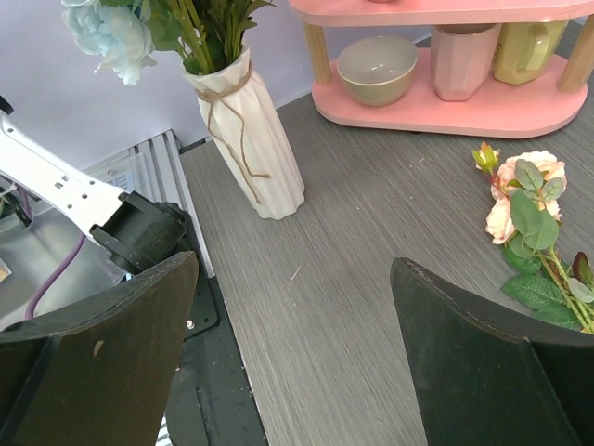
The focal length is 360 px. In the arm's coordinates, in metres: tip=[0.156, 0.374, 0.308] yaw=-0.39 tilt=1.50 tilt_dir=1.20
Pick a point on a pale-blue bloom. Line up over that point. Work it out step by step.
Pale-blue bloom: pixel (112, 32)
Where the gripper would land: (357, 396)
Error right in the picture ≈ -0.109 m
Error up in the picture ≈ 0.158 m
Picture right, in the arm's axes = (cos(yaw), sin(yaw)) = (cos(-0.39), sin(-0.39)) = (0.925, -0.380)
Picture up, in the arm's axes = (-sin(yaw), cos(yaw)) = (0.380, 0.925)
Move = error right × picture right + error up × picture up = -0.109 × (0.925, -0.380) + 0.158 × (0.380, 0.925) = (-0.041, 0.188) m
Target = tip + move = (0.156, 0.374) + (-0.041, 0.188) = (0.115, 0.562) m
Length of the move = √((-0.041)² + 0.188²) = 0.192 m
Already lined up (within 0.02 m)? 0.192 ≥ 0.02, so no
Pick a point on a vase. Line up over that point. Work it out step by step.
Vase: pixel (238, 111)
Where the gripper would land: (357, 396)
Error right in the picture ≈ -0.078 m
Error up in the picture ≈ 0.226 m
Picture right, in the arm's axes = (cos(yaw), sin(yaw)) = (cos(-0.39), sin(-0.39)) = (0.925, -0.380)
Picture up, in the arm's axes = (-sin(yaw), cos(yaw)) = (0.380, 0.925)
Move = error right × picture right + error up × picture up = -0.078 × (0.925, -0.380) + 0.226 × (0.380, 0.925) = (0.014, 0.239) m
Target = tip + move = (0.156, 0.374) + (0.014, 0.239) = (0.170, 0.613) m
Length of the move = √(0.014² + 0.239²) = 0.239 m
Already lined up (within 0.02 m)? 0.239 ≥ 0.02, so no
